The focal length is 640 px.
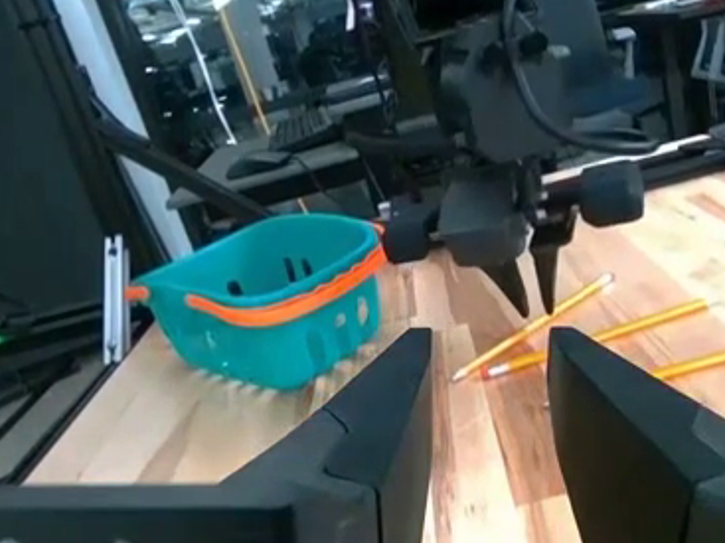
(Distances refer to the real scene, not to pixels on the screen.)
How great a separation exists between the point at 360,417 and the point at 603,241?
604mm

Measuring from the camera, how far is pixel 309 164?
1.209m

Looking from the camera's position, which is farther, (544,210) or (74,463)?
(74,463)

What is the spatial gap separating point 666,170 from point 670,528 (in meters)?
0.776

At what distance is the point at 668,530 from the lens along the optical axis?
0.062 m

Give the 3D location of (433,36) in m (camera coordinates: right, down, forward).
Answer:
(0.046, -0.152, 0.403)

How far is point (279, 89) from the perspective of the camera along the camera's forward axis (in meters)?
3.486

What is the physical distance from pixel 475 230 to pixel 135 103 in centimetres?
333.6

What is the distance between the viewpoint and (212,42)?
134.17 inches

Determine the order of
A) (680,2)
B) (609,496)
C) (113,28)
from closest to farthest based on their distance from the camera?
(609,496) < (680,2) < (113,28)

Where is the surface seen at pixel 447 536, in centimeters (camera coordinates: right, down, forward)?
(4.6, 13.9, 33.9)

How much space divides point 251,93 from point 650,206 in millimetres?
3080

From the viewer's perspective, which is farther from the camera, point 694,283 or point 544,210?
point 694,283

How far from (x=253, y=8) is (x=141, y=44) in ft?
1.997

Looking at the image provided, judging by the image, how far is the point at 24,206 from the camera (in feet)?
9.008

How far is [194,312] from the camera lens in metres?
0.544

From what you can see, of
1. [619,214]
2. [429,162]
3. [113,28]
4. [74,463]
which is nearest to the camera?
[619,214]

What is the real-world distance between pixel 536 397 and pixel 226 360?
0.263m

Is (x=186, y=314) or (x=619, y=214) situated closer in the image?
(x=619, y=214)

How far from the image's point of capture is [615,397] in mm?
76

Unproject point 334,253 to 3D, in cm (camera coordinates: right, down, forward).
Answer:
(-2.5, -1.8, 62.4)

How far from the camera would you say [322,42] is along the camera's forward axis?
11.223 ft

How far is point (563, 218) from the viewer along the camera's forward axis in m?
0.441
